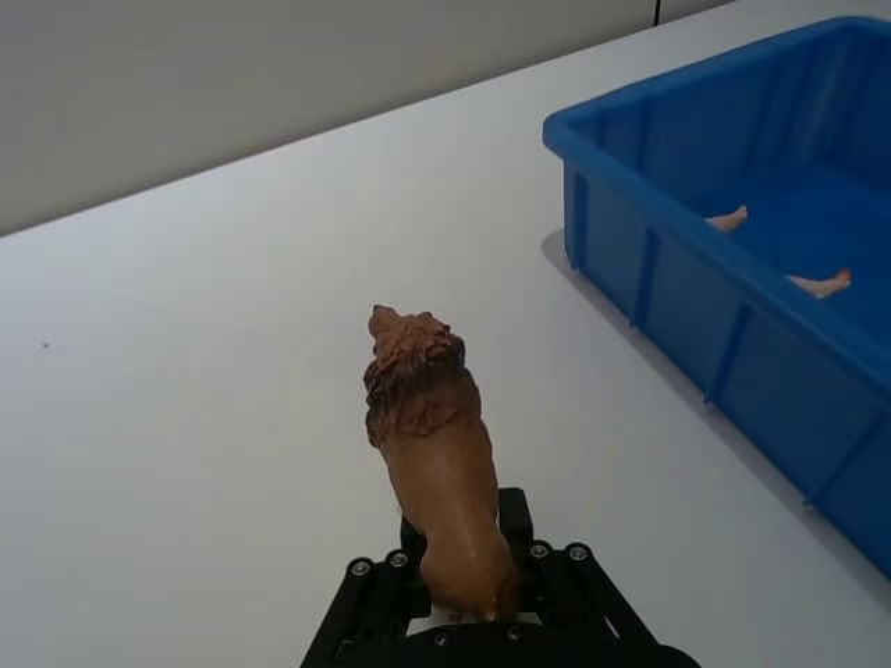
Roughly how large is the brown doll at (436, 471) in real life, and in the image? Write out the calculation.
Real size ≈ 7.5 cm
Endpoints: (400, 316), (470, 613)
Size in the image = √((470 − 400)² + (613 − 316)²) = 305 px
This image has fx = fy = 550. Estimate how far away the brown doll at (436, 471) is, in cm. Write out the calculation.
Depth = focal length × real size ÷ size in the image = 550 × 7.5 ÷ 305 = 13.5 cm
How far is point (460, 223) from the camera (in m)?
0.299
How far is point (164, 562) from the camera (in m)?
0.190
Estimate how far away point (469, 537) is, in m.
0.132
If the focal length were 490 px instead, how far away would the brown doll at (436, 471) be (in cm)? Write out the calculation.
Depth = focal length × real size ÷ size in the image = 490 × 7.5 ÷ 305 = 12.0 cm
